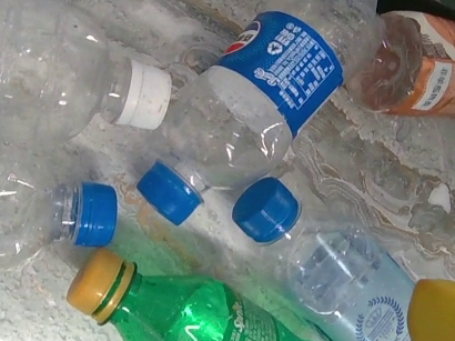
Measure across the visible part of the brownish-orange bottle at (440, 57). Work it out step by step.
Physical span ≈ 5.3 cm
Edge pixels: (438, 115), (443, 18)
Apparent span = √((443 - 438)² + (115 - 18)²) = 97 px
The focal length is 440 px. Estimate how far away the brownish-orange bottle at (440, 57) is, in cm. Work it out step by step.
Distance = focal length · physical span / apparent span = 440 · 5.3 / 97 = 24.0 cm
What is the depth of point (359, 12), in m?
0.22
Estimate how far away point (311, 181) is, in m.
0.27
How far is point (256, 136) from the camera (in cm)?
20.4
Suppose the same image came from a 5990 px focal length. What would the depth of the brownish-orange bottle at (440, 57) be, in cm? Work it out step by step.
Distance = focal length · physical span / apparent span = 5990 · 5.3 / 97 = 327.3 cm
